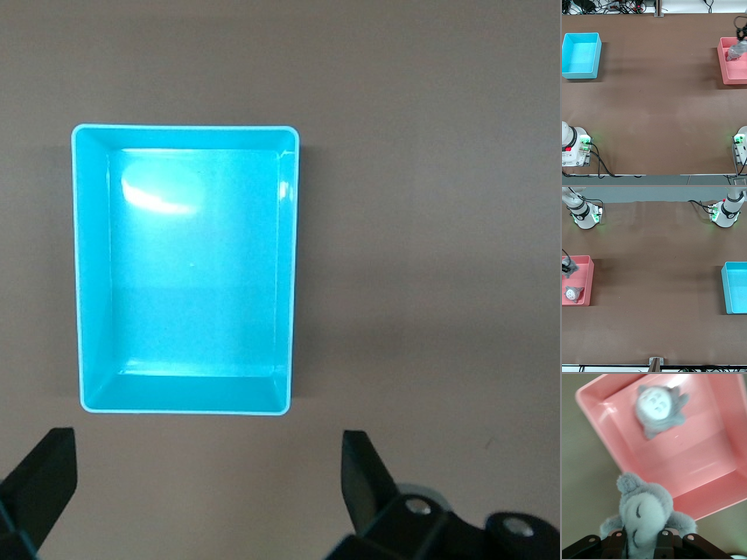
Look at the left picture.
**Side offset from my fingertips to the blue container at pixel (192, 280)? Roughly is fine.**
Taken left-right from the claw, the blue container at pixel (192, 280) is located 5 centimeters left.

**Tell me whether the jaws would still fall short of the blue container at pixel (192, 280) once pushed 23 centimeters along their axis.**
Yes

